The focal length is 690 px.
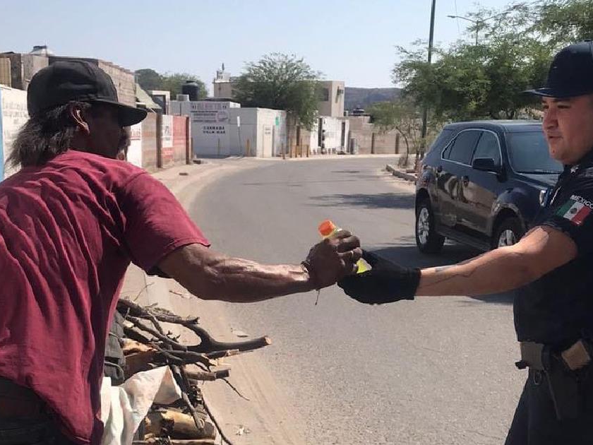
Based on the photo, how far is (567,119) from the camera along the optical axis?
7.96ft

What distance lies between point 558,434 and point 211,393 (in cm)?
289

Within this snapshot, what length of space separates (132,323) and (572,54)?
2636mm

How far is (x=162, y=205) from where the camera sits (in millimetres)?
1835

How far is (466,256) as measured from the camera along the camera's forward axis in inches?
386

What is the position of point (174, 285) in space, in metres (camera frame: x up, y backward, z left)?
(-0.73, -7.97, 1.42)

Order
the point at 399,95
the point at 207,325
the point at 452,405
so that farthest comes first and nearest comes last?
1. the point at 399,95
2. the point at 207,325
3. the point at 452,405

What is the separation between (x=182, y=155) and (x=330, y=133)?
29.3 meters

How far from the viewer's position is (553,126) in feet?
8.24

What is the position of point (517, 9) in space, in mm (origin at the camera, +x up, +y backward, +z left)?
(5181, -17130, -5374)

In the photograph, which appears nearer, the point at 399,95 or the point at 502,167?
the point at 502,167

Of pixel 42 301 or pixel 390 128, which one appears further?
pixel 390 128

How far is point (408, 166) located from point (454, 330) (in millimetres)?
29188

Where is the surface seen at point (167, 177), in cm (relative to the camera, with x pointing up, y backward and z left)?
(165, -2522, 474)

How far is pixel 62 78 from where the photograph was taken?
1.98m

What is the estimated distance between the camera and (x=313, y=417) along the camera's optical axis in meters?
4.28

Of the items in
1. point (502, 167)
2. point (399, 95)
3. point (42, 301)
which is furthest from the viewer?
point (399, 95)

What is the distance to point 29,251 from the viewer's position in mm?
1723

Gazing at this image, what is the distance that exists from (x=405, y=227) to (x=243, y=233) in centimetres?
303

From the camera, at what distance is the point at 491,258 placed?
2.29 meters

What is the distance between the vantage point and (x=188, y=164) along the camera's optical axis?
34.7 m

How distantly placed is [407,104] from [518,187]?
25.1m

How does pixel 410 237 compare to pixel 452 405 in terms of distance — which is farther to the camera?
pixel 410 237
